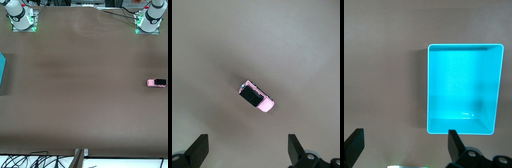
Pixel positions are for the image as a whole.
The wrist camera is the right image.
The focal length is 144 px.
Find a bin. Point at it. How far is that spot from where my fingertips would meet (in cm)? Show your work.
Where the fingertips would meet: pixel (407, 132), depth ≈ 16.4 cm
Bin: pixel (464, 127), depth ≈ 52.9 cm
Forward = object depth - fingertip depth = 52.9 - 16.4 = 36.5 cm
Right of the fingertips ≈ 18.6 cm
Down from the fingertips ≈ 11.7 cm
Straight-line distance = √(forward² + right² + down²) = √(36.5² + 18.6² + 11.7²) = 42.6 cm
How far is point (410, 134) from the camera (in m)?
0.609
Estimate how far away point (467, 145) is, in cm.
60.7
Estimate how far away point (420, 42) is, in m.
0.532
